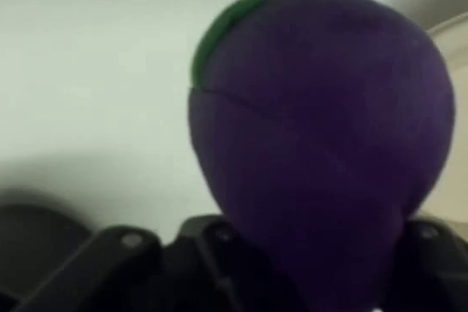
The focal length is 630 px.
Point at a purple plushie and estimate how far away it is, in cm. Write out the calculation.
Pixel: (323, 93)
Endpoints: (191, 92), (420, 202)
Span in the image = √((420 − 191)² + (202 − 92)²) = 254 px
Physical span ≈ 5.6 cm
Depth = focal length × physical span ÷ span in the image = 630 × 5.6 ÷ 254 = 13.9 cm
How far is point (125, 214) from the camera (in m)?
0.350
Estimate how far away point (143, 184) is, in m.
0.342
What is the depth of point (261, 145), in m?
0.130
